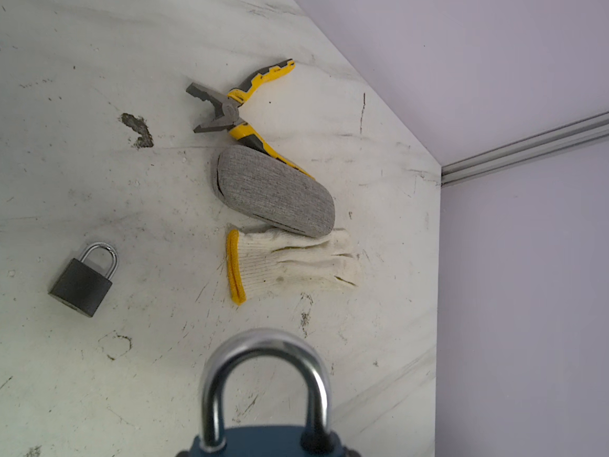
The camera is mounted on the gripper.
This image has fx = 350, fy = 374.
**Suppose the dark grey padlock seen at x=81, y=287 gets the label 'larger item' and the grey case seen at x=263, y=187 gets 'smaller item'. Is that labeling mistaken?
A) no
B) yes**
B) yes

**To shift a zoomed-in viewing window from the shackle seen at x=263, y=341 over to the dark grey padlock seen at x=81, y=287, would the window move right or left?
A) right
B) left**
B) left

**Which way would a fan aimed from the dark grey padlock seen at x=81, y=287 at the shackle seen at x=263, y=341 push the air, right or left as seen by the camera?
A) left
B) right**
B) right

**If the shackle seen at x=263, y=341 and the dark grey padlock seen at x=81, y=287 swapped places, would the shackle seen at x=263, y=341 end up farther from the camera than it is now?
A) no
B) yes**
B) yes

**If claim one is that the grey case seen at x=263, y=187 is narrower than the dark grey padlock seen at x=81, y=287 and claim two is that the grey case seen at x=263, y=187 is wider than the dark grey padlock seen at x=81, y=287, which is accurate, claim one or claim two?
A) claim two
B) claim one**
A) claim two

